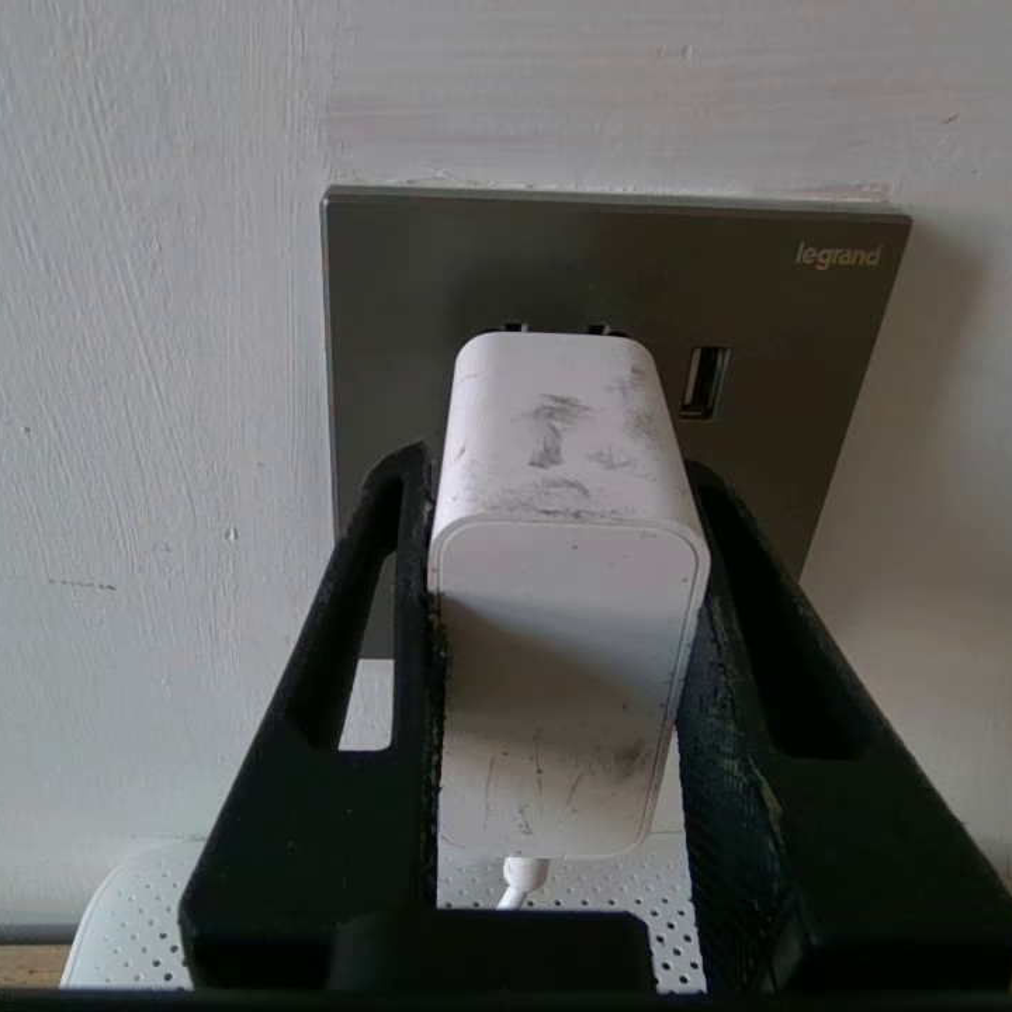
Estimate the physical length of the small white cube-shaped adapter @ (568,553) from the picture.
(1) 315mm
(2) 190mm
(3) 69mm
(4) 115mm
3
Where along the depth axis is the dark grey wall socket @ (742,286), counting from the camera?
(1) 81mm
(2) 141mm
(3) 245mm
2
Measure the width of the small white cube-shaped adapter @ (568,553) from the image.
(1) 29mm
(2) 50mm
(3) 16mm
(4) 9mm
1
